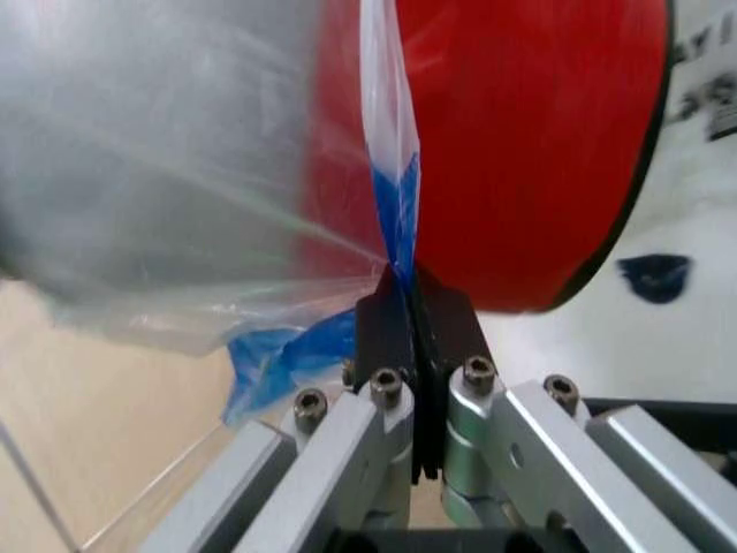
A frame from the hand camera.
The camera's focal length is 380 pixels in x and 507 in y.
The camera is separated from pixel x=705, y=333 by 402 mm.
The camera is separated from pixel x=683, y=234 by 379 mm.
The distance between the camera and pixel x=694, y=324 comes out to 405 mm.
